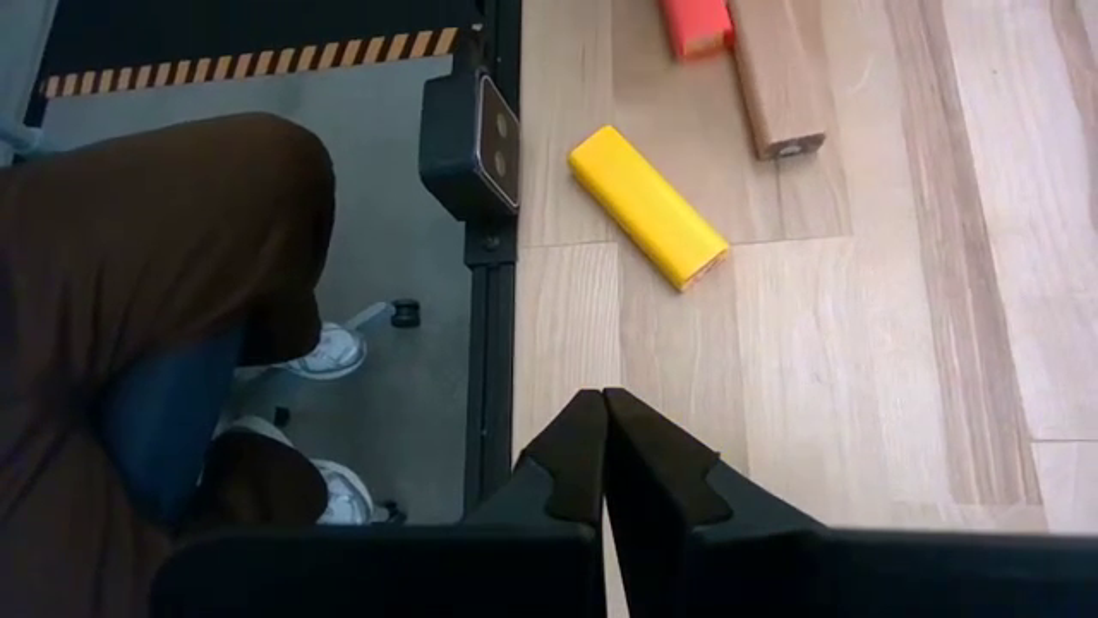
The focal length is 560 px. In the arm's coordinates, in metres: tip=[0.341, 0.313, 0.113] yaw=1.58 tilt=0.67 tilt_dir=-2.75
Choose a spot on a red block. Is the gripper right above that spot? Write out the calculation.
Red block: pixel (707, 31)
Where the gripper would land: (662, 430)
Offset right in the image ≈ 0.029 m
Offset up in the image ≈ 0.166 m
Image right, in the arm's axes = (cos(yaw), sin(yaw)) = (cos(1.58), sin(1.58)) = (-0.009, 1.000)
Image up, in the arm's axes = (-sin(yaw), cos(yaw)) = (-1.000, -0.009)
Move = offset right × image right + offset up × image up = 0.029 × (-0.009, 1.000) + 0.166 × (-1.000, -0.009) = (-0.166, 0.028) m
Goal = tip + move = (0.341, 0.313) + (-0.166, 0.028) = (0.175, 0.341) m
Distance to move = √((-0.166)² + 0.028²) = 0.168 m
Lined up (within 0.02 m)? 0.168 ≥ 0.02, so no
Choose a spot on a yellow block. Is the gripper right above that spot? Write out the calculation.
Yellow block: pixel (673, 234)
Where the gripper would land: (662, 430)
Offset right in the image ≈ 0.010 m
Offset up in the image ≈ 0.074 m
Image right, in the arm's axes = (cos(yaw), sin(yaw)) = (cos(1.58), sin(1.58)) = (-0.009, 1.000)
Image up, in the arm's axes = (-sin(yaw), cos(yaw)) = (-1.000, -0.009)
Move = offset right × image right + offset up × image up = 0.010 × (-0.009, 1.000) + 0.074 × (-1.000, -0.009) = (-0.074, 0.009) m
Goal = tip + move = (0.341, 0.313) + (-0.074, 0.009) = (0.267, 0.322) m
Distance to move = √((-0.074)² + 0.009²) = 0.075 m
Lined up (within 0.02 m)? 0.075 ≥ 0.02, so no
